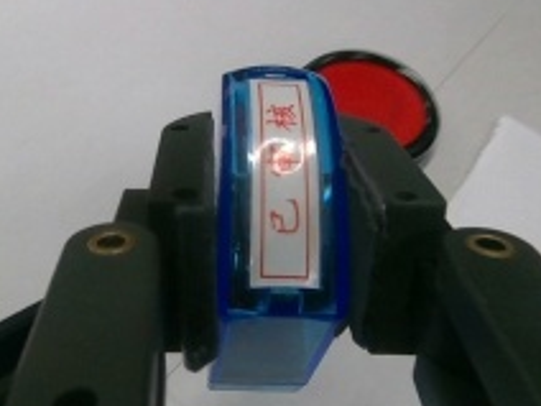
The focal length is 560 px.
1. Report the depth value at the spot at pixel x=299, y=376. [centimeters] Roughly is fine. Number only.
12
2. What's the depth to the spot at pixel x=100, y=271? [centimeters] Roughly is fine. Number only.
7
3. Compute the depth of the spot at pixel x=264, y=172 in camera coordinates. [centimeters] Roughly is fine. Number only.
9
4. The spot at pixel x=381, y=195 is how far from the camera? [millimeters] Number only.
85
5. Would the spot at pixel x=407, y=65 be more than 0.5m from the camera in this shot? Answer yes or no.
No
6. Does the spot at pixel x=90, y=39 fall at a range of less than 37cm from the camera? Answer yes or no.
Yes
